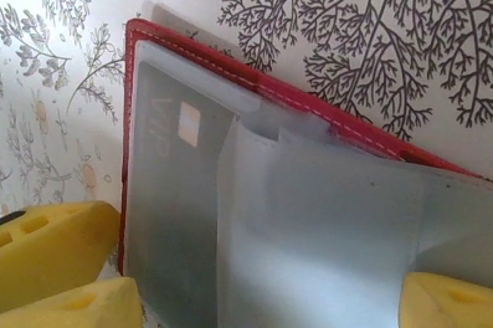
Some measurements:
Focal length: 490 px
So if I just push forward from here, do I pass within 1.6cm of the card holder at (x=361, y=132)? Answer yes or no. no
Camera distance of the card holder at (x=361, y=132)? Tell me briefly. Somewhere near 10.2cm.
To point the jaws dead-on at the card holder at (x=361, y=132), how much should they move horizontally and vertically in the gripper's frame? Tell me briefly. The gripper should go 1.9cm right and 2.5cm up.
